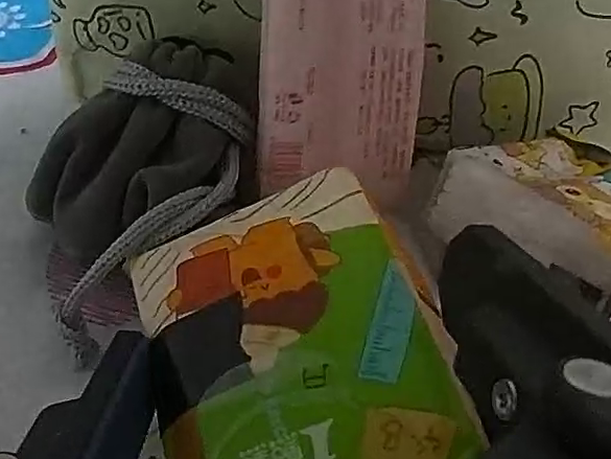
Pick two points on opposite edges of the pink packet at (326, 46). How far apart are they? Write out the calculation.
Real size ≈ 4.1 cm
Opposite edges: (260, 42), (424, 54)
Size in pixels = √((424 - 260)² + (54 - 42)²) = 164 px
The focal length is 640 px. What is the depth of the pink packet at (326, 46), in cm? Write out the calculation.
Depth = focal length · real size / size in pixels = 640 · 4.1 / 164 = 16.0 cm
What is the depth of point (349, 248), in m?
0.12
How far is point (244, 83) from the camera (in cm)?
15.9
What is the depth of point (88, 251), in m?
0.14
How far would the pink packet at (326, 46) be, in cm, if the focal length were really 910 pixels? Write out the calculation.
Depth = focal length · real size / size in pixels = 910 · 4.1 / 164 = 22.7 cm
